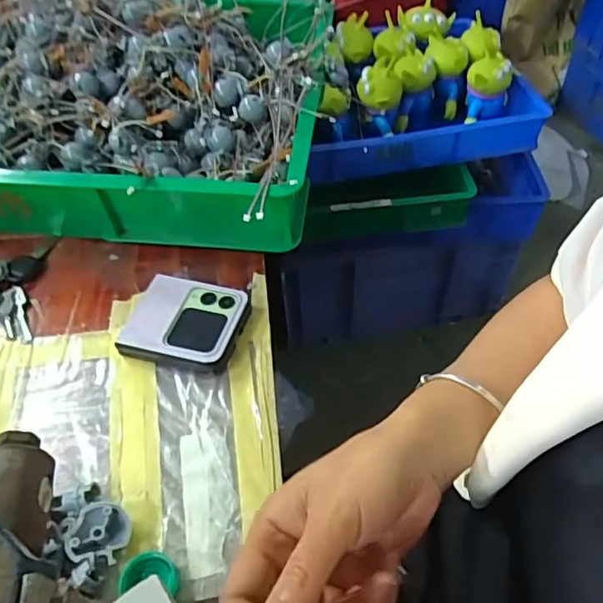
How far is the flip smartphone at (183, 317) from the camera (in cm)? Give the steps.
Edges: (131, 311), (240, 333)
Physical span across the line of sight ≈ 9.0 cm
Span in the image = √((240 - 131)² + (333 - 311)²) = 111 px
Focal length ≈ 550 px
Depth = focal length × physical span / span in the image = 550 × 9.0 / 111 = 44.6 cm
